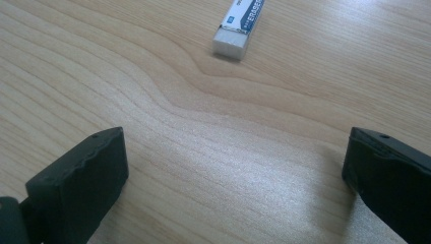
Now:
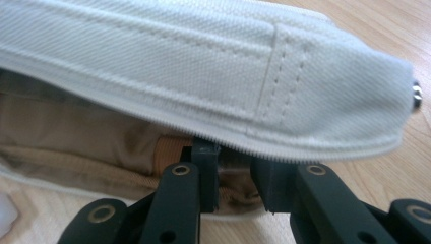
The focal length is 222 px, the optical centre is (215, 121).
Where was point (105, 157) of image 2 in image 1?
out of view
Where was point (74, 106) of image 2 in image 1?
out of view
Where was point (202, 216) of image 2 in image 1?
out of view
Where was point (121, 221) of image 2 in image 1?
on the gripper
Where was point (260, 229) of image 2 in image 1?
out of view
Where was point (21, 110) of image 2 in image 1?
out of view
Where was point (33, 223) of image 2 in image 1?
out of view
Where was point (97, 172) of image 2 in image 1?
out of view
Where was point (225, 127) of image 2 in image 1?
out of view
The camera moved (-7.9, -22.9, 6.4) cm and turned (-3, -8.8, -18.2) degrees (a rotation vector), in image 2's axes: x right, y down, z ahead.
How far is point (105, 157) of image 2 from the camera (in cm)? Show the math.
In image 1: out of view, so can't triangulate
Estimated depth ≈ 12.7 cm
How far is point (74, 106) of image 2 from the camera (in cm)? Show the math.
In image 1: out of view, so can't triangulate
Estimated depth ≈ 14.0 cm
